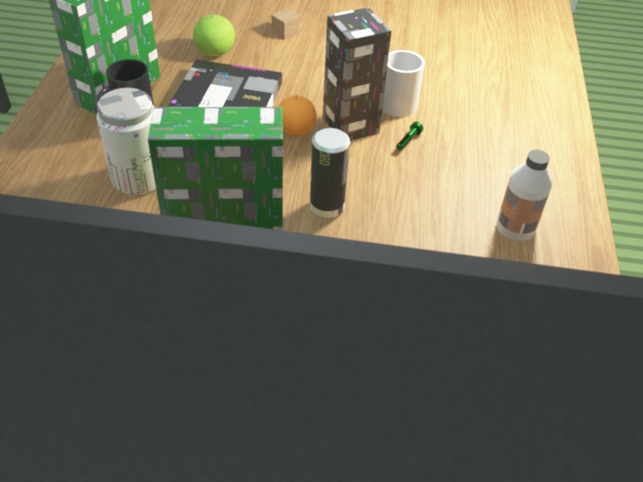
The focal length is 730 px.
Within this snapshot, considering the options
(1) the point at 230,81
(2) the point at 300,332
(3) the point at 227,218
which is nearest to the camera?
(2) the point at 300,332

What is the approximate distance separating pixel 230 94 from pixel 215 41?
137mm

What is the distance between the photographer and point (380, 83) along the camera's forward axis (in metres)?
1.164

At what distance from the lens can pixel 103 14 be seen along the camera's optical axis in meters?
1.147

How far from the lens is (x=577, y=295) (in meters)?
0.522

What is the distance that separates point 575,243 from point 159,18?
92.9 centimetres

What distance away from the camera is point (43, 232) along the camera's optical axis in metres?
0.558

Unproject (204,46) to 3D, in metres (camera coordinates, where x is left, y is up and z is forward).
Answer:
(0.216, 0.359, 1.347)

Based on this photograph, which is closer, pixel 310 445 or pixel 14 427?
pixel 310 445

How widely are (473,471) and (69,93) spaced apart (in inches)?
37.61

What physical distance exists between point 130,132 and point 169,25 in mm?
519

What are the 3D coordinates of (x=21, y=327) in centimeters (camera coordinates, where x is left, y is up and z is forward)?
(27.2, -7.8, 65.8)

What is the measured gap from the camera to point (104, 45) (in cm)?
117.6

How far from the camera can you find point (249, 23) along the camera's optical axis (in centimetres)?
147.4

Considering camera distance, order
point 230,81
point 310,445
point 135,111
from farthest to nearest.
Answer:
point 230,81 → point 135,111 → point 310,445

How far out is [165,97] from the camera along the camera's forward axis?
128.9cm

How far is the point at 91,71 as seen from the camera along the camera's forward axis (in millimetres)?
1178

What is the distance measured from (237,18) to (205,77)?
249mm

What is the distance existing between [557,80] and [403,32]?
12.61 inches

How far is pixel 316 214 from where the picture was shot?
1.091m

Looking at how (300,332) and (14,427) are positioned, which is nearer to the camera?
(300,332)

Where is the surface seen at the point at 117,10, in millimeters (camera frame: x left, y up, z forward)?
(327, 371, 1169)

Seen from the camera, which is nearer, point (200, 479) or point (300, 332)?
point (300, 332)
